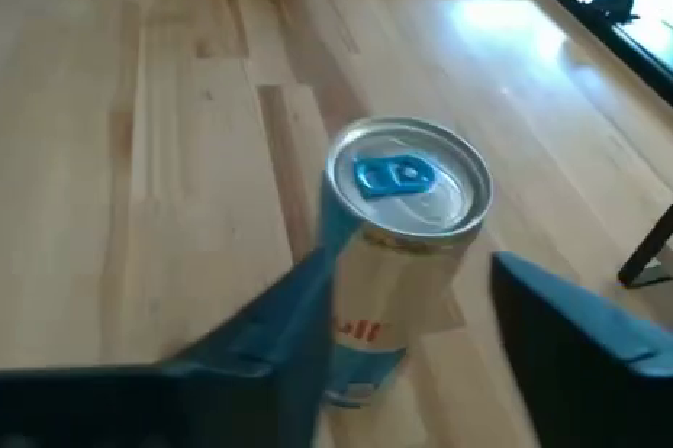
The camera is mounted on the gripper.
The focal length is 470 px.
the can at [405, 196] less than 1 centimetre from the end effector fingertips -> no
